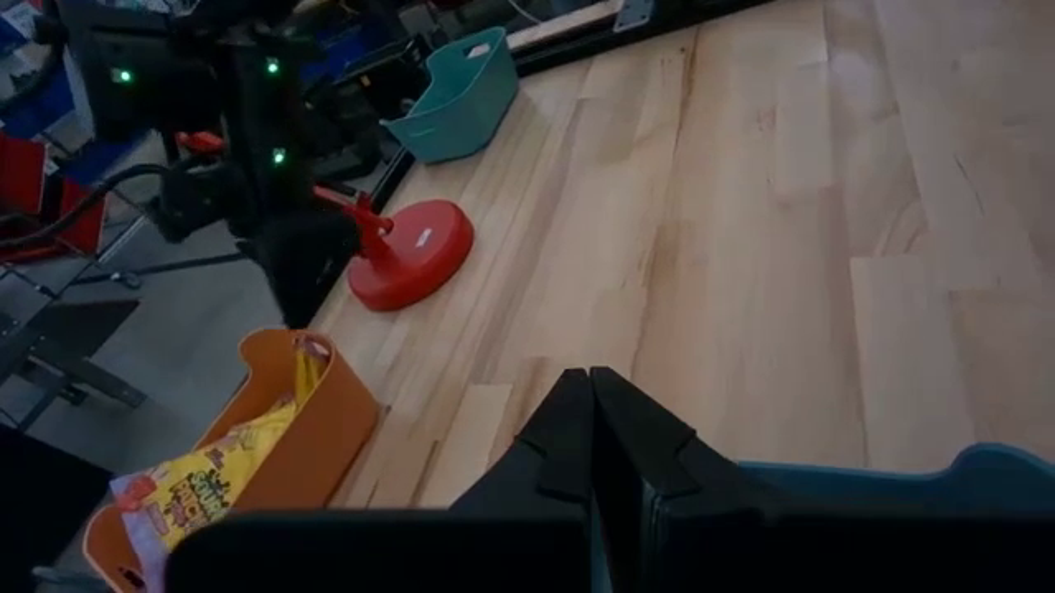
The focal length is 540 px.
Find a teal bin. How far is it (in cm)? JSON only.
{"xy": [445, 130], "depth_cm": 68.1}
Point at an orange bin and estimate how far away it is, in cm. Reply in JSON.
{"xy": [294, 480], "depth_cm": 39.0}
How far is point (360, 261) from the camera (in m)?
0.59
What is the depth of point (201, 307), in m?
2.80
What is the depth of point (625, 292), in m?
0.43
